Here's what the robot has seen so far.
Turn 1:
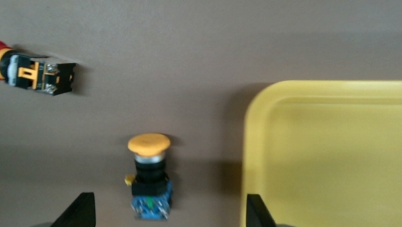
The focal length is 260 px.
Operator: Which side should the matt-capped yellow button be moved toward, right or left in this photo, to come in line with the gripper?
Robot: Right.
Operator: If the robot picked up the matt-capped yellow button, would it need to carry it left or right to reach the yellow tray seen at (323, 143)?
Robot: Right.
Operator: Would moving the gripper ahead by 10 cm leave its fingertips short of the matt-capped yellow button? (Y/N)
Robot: N.
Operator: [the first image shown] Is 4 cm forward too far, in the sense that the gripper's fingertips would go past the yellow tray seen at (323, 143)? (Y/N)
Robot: N.
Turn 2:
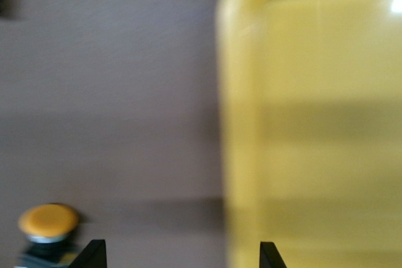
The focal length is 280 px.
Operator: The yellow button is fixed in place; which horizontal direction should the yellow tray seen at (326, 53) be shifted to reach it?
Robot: Left.
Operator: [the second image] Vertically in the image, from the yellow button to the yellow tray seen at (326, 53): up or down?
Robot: Up.
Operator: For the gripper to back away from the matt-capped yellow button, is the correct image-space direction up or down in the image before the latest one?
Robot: Down.
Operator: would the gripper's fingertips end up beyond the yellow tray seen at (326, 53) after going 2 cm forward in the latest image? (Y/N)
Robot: N.
